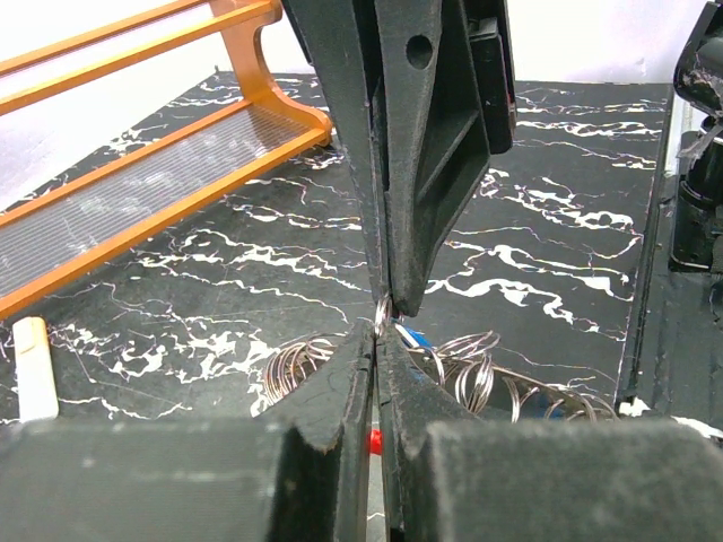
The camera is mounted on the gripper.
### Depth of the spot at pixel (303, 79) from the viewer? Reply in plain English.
I'd say 30.1 inches.

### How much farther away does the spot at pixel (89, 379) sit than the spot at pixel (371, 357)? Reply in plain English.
10.2 inches more distance.

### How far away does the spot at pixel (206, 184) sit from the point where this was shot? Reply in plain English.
It's 21.7 inches away.

